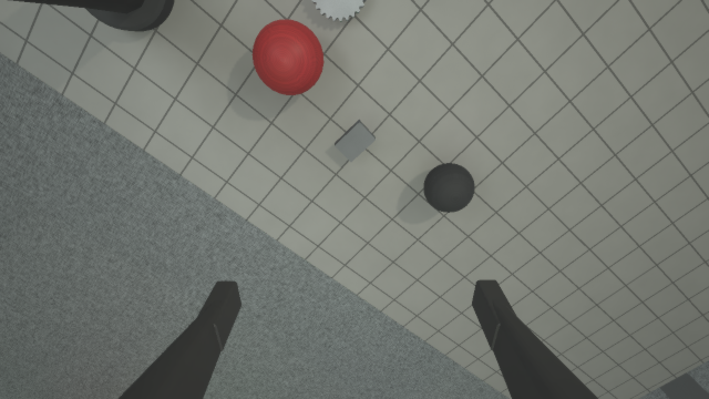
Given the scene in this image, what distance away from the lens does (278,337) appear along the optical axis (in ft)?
5.161

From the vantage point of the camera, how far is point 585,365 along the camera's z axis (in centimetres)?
54.4

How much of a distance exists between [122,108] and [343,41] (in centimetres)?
25.5

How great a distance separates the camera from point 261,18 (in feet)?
1.079

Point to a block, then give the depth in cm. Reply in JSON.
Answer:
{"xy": [355, 141], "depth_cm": 36.6}

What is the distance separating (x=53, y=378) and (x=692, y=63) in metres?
2.544

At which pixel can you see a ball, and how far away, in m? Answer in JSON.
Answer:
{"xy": [288, 57], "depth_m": 0.283}

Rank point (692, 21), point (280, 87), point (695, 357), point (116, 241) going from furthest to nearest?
point (116, 241), point (695, 357), point (692, 21), point (280, 87)

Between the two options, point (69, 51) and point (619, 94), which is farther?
point (619, 94)

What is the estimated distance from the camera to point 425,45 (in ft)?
1.119

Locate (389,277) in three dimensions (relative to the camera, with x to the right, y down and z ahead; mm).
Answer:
(49, 111, 465)

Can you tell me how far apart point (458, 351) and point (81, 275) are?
160.6 centimetres

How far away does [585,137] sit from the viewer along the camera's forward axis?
0.383 m

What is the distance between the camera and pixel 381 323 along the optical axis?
154.1 cm

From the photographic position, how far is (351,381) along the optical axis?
1709 mm

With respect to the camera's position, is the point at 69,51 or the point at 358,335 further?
the point at 358,335

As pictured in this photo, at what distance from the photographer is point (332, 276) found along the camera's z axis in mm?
463

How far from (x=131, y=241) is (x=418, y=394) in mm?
1580

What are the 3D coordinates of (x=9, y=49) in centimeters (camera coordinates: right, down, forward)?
(-35.6, -15.5, 33.8)
